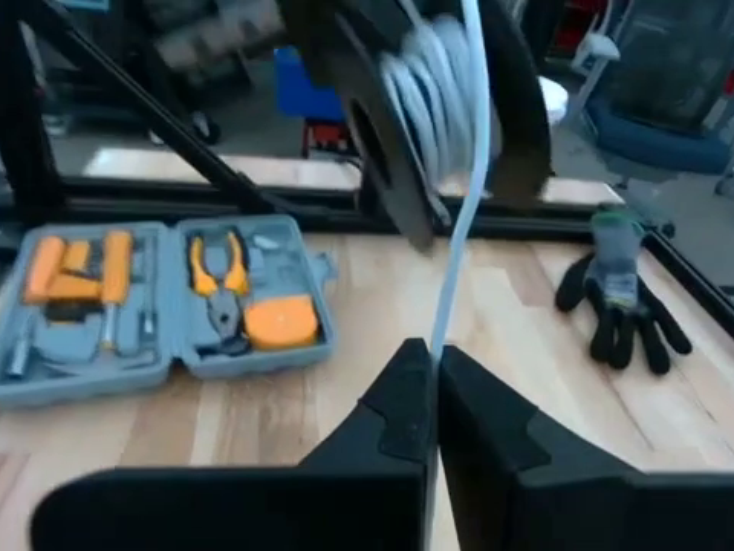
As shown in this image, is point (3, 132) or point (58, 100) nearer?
point (3, 132)

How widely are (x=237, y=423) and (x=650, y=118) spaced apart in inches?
83.78

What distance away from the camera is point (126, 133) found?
2254 millimetres

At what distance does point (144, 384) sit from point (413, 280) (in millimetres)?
272

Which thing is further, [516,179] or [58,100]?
[58,100]

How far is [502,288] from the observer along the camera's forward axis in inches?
20.81

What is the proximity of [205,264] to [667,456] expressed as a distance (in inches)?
16.97

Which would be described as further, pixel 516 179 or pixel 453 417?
pixel 516 179

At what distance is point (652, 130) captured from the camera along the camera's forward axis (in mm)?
1818

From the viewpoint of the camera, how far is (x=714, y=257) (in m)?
2.135

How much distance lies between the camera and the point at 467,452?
0.076 meters

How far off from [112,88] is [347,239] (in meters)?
0.268

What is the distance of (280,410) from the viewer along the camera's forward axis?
37.4cm

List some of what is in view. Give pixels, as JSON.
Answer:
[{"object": "white cord", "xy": [447, 314]}]

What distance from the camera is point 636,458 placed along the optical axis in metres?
0.377

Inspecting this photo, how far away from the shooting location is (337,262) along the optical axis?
0.526m

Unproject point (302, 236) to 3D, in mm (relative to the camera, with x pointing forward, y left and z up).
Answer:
(556, 72, 43)

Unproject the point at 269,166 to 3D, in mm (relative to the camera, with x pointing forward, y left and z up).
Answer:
(668, 129, 146)
